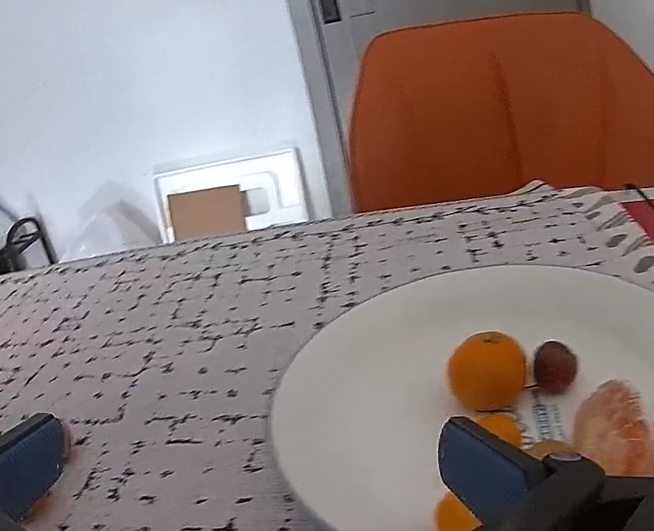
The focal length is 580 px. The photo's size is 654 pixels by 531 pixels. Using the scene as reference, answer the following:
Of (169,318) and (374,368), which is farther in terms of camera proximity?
(169,318)

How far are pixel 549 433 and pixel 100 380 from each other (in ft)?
0.871

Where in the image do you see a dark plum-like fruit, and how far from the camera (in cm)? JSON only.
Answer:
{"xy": [554, 365], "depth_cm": 25.9}

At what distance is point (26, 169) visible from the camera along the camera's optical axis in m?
1.812

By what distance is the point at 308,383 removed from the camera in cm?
26.7

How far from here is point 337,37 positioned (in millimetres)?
1589

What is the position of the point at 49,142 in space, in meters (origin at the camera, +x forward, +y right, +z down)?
(1.771, -0.916, -0.420)

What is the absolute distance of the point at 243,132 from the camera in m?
1.736

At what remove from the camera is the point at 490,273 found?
31.9 cm

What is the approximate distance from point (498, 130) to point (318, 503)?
2.189ft

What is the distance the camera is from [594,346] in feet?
0.903

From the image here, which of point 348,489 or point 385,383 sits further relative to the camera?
point 385,383

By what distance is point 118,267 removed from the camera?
1.772ft

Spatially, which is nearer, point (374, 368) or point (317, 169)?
point (374, 368)

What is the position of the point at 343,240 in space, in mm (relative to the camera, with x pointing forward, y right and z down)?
(500, 14, -21)

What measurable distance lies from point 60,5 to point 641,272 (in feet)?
5.899

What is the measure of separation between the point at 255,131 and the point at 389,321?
4.951 feet

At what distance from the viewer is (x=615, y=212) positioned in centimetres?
42.7

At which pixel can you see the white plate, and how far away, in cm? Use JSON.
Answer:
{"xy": [356, 389], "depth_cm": 28.0}
